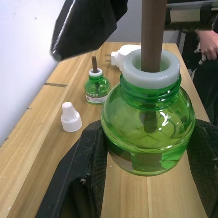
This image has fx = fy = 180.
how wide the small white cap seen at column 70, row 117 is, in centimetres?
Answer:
Maybe 2.6 centimetres.
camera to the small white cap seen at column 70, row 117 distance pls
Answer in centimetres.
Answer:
It's about 25.2 centimetres away.
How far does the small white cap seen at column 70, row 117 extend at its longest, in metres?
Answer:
Approximately 0.044 metres.
